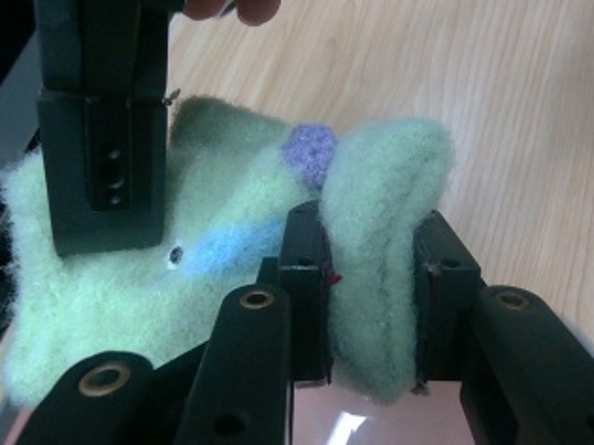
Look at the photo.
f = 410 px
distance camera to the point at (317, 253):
78 mm
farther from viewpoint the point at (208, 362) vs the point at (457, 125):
the point at (457, 125)
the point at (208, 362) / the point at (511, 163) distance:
223 mm
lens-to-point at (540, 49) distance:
242 mm
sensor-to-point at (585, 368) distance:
53 mm
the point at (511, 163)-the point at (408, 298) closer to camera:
the point at (408, 298)
